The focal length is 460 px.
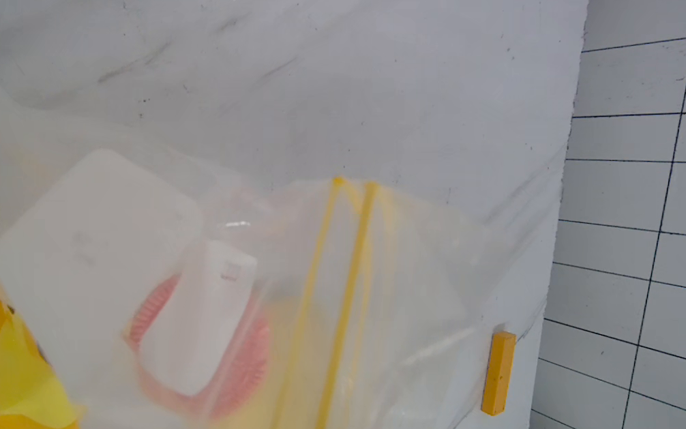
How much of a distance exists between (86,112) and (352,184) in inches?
7.99

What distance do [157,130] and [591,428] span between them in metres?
0.724

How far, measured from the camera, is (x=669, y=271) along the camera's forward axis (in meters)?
0.662

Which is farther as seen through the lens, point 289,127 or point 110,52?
point 289,127

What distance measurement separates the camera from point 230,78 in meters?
0.271

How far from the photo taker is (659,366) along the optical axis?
0.668 meters

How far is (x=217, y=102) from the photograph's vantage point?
265 mm

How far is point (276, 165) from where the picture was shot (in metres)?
0.305

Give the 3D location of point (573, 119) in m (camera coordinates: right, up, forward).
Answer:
(0.302, 0.119, 0.730)

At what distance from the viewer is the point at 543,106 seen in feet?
1.957

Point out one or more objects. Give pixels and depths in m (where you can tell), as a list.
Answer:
- resealable bag [273, 277]
- small yellow block [498, 374]: 0.583 m

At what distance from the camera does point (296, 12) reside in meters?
0.304

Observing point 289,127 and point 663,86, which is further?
point 663,86

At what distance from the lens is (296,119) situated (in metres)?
0.314

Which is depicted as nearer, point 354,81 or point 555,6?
point 354,81

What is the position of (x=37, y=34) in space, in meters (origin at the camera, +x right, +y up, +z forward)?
(-0.138, 0.077, 0.188)

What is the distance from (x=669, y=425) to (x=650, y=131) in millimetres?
344

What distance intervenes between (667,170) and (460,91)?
0.350 meters
